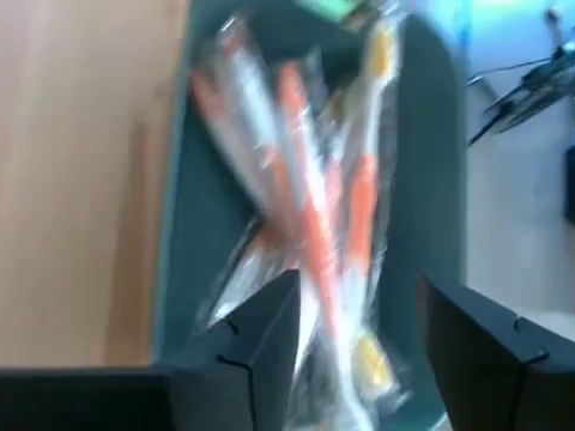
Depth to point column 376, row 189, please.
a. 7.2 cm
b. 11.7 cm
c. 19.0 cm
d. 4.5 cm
c
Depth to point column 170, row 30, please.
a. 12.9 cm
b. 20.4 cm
b
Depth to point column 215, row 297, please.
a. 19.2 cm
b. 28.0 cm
a
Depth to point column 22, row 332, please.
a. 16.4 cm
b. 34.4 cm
a
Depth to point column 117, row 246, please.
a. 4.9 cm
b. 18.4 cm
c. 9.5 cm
b
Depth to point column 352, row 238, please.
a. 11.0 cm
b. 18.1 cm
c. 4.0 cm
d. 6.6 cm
b
